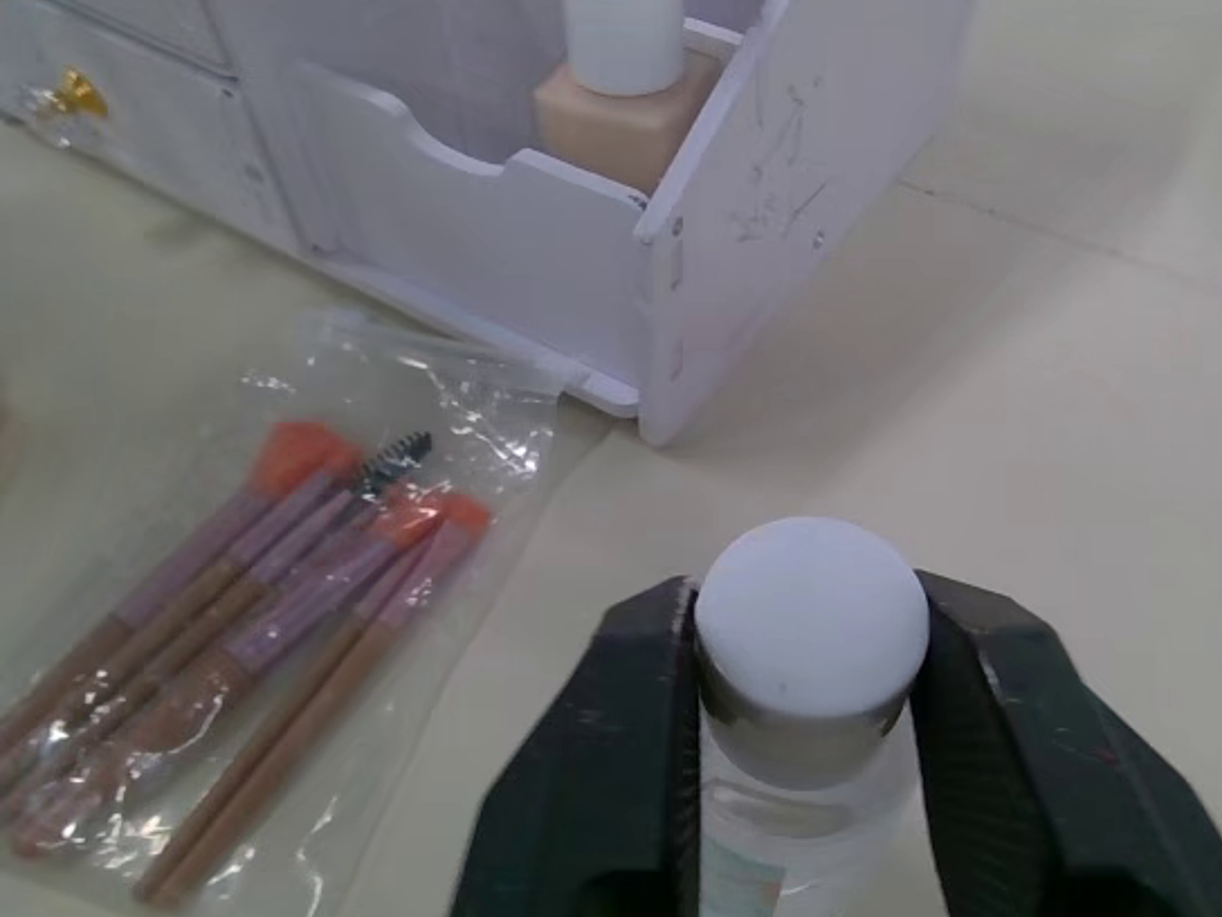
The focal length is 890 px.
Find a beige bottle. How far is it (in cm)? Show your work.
Location: (621, 104)
Endpoints: (566, 62), (701, 104)
Apparent size = sqrt((701 - 566)^2 + (104 - 62)^2) = 141 px
Actual size ≈ 3.0 cm
Depth = focal length * actual size / apparent size = 890 * 3.0 / 141 = 18.9 cm
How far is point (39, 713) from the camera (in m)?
0.178
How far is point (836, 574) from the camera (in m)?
0.088
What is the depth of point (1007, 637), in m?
0.078
